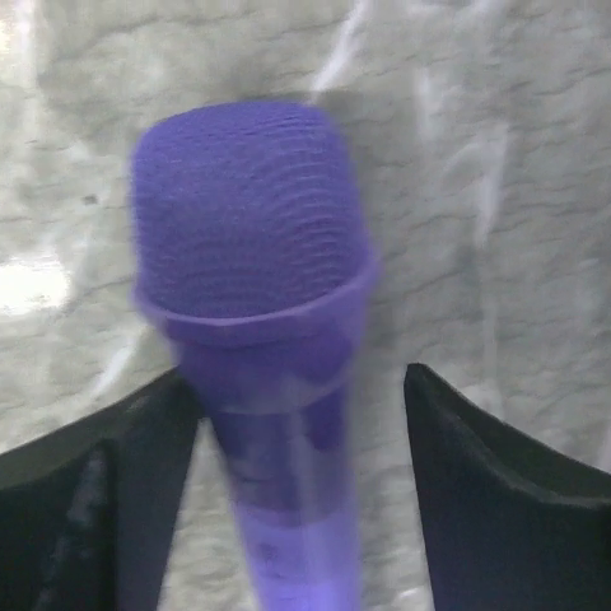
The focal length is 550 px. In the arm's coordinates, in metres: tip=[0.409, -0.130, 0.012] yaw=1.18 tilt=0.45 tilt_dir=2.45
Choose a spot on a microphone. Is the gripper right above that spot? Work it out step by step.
Microphone: at (259, 266)
Spot straight below the gripper: (298, 372)
Error right in the image ~ -0.009 m
Error up in the image ~ 0.035 m
Image right, in the arm's axes = (cos(yaw), sin(yaw)) = (cos(1.18), sin(1.18)) = (0.381, 0.925)
Image up, in the arm's axes = (-sin(yaw), cos(yaw)) = (-0.925, 0.381)
Move = error right * image right + error up * image up = -0.009 * (0.381, 0.925) + 0.035 * (-0.925, 0.381) = (-0.036, 0.005) m
New position = tip + move = (0.409, -0.130) + (-0.036, 0.005) = (0.373, -0.125) m
Length of the move = sqrt((-0.036)**2 + 0.005**2) = 0.036 m
Lined up (within 0.02 m)? 0.036 >= 0.02, so no
